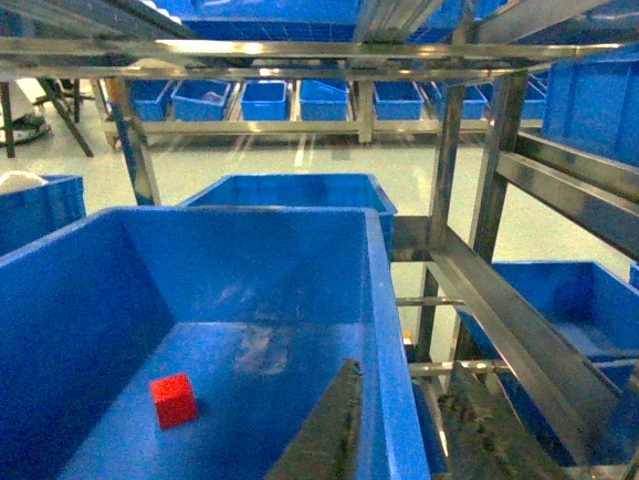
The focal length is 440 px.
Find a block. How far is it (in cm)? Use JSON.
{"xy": [173, 393], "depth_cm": 43.1}
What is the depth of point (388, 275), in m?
0.376
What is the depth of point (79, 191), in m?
0.941
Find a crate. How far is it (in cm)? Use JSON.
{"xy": [254, 301], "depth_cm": 61.8}
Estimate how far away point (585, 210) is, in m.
0.597
